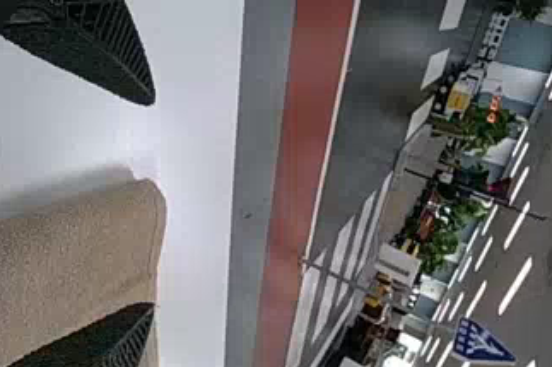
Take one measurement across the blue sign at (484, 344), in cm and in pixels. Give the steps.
True size ~ 43.3 cm
Edges: (454, 337), (508, 350)
Size in the image = sqrt((508 - 454)**2 + (350 - 337)**2) = 56 px
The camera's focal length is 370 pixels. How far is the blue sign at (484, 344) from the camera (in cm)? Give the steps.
Depth = focal length * true size / size in the image = 370 * 43.3 / 56 = 286.1 cm
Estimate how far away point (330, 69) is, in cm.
267.9
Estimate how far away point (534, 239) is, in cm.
660.2
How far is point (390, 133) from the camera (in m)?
5.482
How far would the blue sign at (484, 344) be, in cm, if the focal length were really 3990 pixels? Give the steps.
Depth = focal length * true size / size in the image = 3990 * 43.3 / 56 = 3085.1 cm
